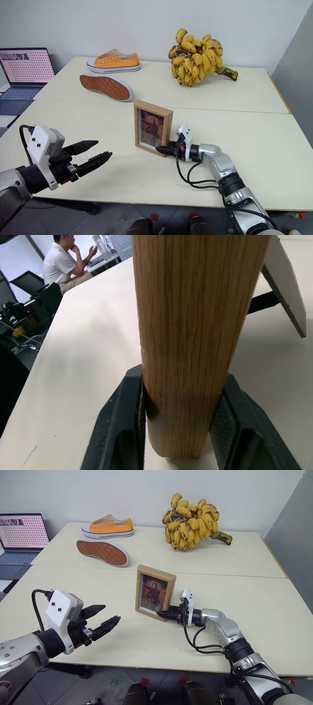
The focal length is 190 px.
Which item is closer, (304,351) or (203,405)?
(203,405)

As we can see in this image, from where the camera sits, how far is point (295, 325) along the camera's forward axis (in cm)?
11.4

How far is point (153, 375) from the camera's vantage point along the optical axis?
6.4 cm

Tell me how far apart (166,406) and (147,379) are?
0.013 m

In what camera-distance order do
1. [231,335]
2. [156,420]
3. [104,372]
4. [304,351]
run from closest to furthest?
[231,335], [156,420], [304,351], [104,372]

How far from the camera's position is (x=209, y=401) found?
68 mm

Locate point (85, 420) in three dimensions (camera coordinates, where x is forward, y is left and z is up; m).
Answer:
(0.150, 0.054, -0.054)

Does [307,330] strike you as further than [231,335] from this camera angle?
Yes

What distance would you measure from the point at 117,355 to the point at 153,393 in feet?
0.464

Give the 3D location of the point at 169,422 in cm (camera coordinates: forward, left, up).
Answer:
(7.6, -0.6, -2.8)

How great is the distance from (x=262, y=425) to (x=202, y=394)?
2.0 centimetres

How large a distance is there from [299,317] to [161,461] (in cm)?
11.7

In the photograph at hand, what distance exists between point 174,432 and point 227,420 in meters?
0.027

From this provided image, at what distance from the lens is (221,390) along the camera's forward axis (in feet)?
0.215

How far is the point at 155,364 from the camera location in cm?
6.1

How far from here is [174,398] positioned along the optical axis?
0.067 m

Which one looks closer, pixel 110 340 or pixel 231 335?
pixel 231 335

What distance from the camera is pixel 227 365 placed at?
5.9cm

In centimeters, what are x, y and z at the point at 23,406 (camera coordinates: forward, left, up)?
(20.4, 14.0, -5.8)

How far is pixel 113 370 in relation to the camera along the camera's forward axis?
0.185 m

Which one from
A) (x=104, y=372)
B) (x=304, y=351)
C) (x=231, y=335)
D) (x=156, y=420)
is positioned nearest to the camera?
(x=231, y=335)

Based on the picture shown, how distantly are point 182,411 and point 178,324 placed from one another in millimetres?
34

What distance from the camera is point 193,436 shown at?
0.083 m
